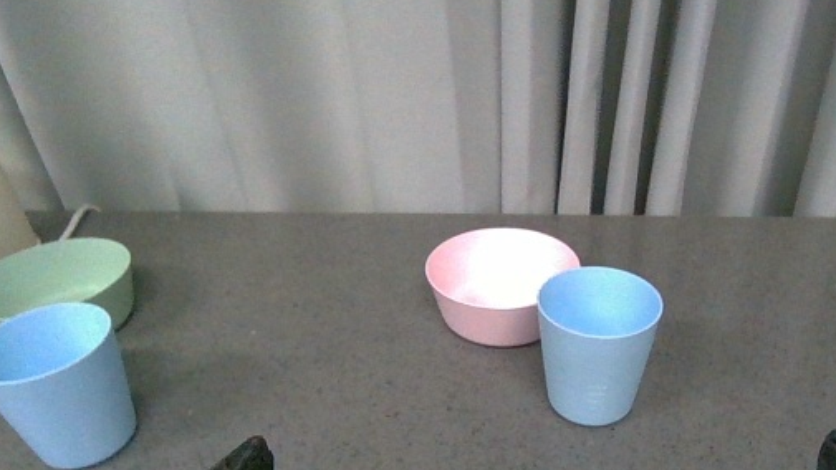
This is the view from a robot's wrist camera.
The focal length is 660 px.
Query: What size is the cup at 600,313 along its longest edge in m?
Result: Around 0.101 m
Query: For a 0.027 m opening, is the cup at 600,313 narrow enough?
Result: No
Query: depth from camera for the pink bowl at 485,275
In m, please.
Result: Around 0.561 m
